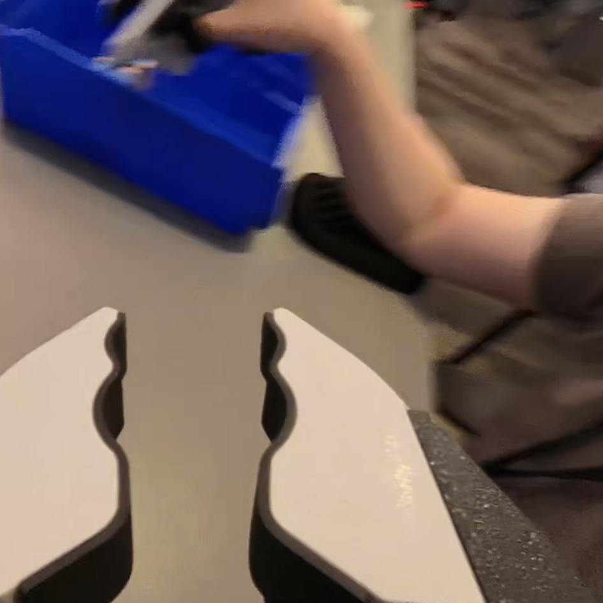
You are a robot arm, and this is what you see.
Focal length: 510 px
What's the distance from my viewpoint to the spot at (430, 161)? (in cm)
57.0 centimetres
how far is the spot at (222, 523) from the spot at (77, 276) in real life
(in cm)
23.0 centimetres
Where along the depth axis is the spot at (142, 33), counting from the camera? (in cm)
40.3 centimetres
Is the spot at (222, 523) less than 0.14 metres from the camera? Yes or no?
no
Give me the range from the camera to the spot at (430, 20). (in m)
3.643 metres
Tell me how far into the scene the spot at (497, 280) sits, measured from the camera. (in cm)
56.7 centimetres
